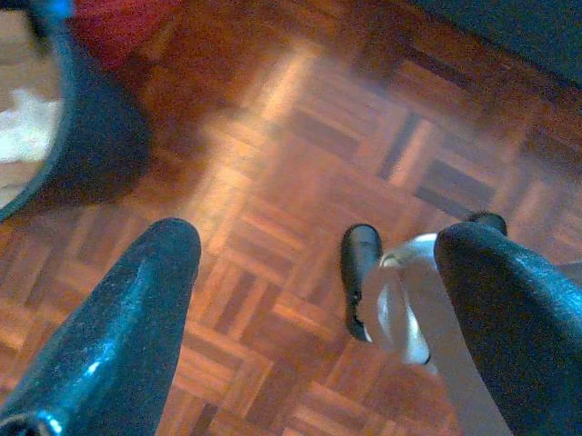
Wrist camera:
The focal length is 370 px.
(1) What's the straight distance from the dark bin seen at (x=64, y=126) over to the parquet floor seen at (x=273, y=136), in centimetres?
Solution: Around 34 centimetres
(2) Distance, the spot at (x=333, y=118) to the spot at (x=354, y=72), in centimetres?
Solution: Around 9 centimetres
(3) Could you tell me how far apart the spot at (x=445, y=196) and the spot at (x=178, y=90) really are, in centimetres?
Solution: Around 50 centimetres
(4) Could you estimate how far the parquet floor seen at (x=273, y=136) is from the camera, in centimetres?
Solution: Around 63 centimetres
